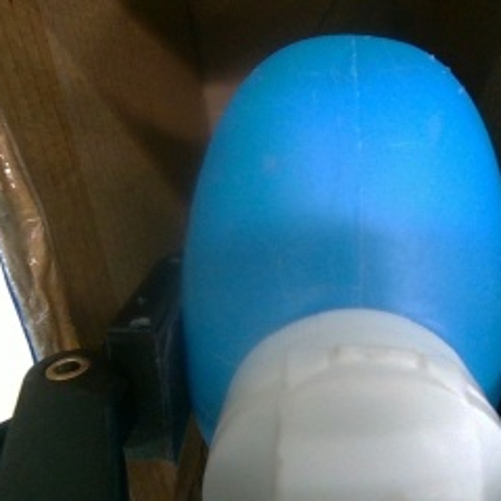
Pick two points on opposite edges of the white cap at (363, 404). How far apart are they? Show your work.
Physical size ~ 3.3 cm
Opposite edges: (226, 404), (489, 404)
Size in pixels = 489 - 226 = 263 px
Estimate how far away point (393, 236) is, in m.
0.067
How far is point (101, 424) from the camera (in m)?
0.058
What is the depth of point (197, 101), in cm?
19.7
